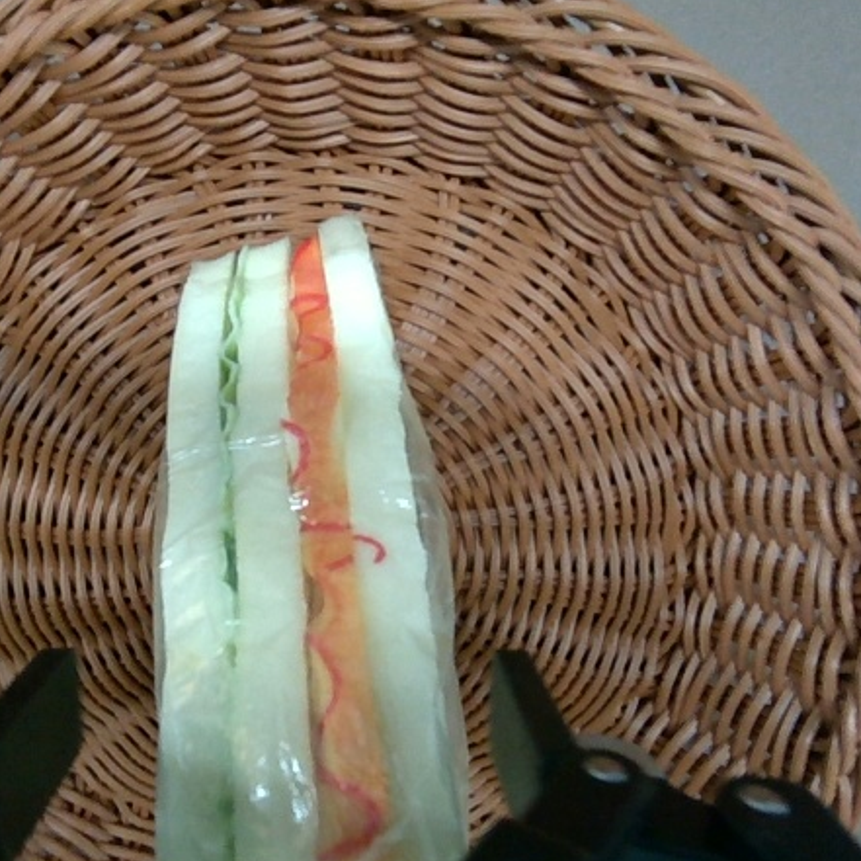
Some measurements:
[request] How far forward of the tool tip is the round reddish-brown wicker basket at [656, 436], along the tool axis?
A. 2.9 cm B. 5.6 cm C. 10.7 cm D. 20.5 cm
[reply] B. 5.6 cm
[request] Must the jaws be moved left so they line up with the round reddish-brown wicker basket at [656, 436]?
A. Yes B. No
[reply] B. No
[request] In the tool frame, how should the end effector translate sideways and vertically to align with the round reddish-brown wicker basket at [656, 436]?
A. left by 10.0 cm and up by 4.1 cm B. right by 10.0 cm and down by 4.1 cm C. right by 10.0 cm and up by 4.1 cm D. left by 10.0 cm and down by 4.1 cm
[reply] C. right by 10.0 cm and up by 4.1 cm
